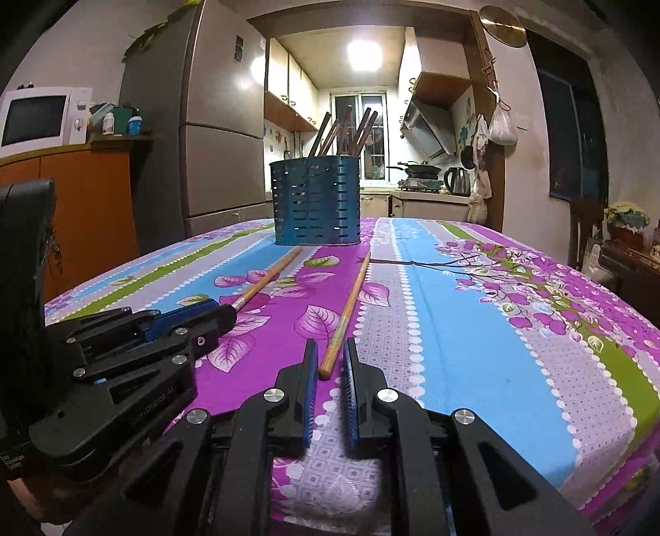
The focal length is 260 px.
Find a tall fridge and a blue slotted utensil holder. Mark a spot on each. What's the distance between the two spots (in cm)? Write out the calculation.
Tall fridge: at (196, 86), depth ≈ 63.8 cm
Blue slotted utensil holder: at (314, 192), depth ≈ 37.6 cm
Difference across the image ≈ 75.2 cm
Depth difference = 63.8 - 37.6 = 26.2 cm
Total distance = √(difference across the image² + depth difference²) = √(75.2² + 26.2²) = 79.6 cm
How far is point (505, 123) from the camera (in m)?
0.92
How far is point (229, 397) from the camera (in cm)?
10.3
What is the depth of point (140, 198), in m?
0.84
